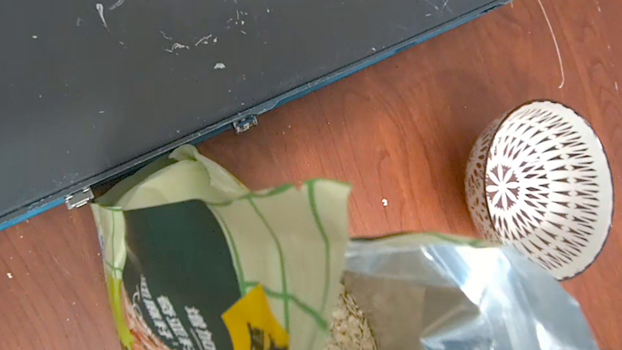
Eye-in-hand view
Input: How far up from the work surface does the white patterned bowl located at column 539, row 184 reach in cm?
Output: About 5.0 cm.
